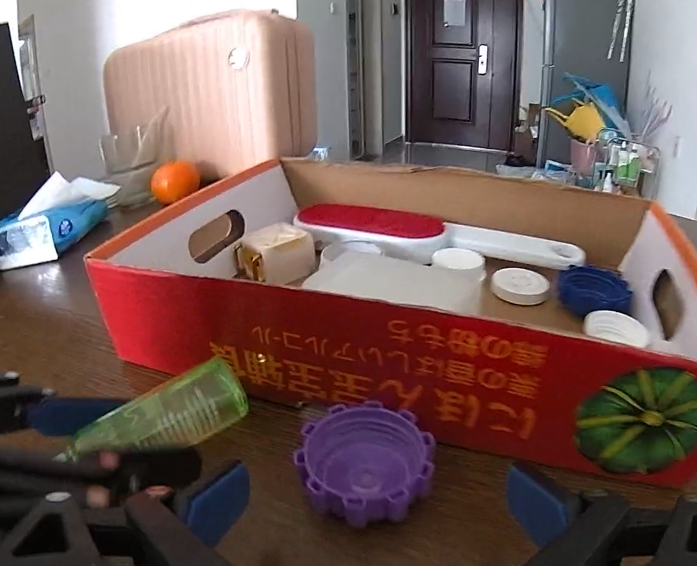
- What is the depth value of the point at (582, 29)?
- 2.30 metres or so.
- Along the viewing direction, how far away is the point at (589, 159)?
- Roughly 2.26 metres.
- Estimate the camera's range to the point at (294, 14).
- Roughly 2.48 metres from the viewpoint.
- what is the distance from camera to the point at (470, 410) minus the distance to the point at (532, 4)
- Around -3.48 metres, I think.
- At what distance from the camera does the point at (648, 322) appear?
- 0.24 metres or so.
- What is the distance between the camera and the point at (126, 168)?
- I'd estimate 0.58 metres.
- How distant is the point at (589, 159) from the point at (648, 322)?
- Roughly 2.43 metres in a straight line.
